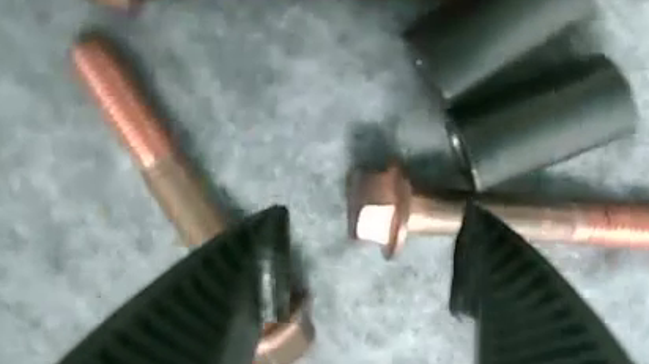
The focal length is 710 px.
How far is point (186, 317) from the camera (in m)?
0.10
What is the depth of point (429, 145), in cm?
14.6
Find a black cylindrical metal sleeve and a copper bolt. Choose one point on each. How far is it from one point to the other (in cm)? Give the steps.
Black cylindrical metal sleeve: at (522, 136), depth ≈ 13.3 cm
Copper bolt: at (388, 213), depth ≈ 13.4 cm
Difference in the image plane ≈ 2.9 cm
Depth difference = 13.4 − 13.3 = 0.1 cm
Total distance = √(difference in the image plane² + depth difference²) = √(2.9² + 0.1²) = 2.9 cm
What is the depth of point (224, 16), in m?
0.14
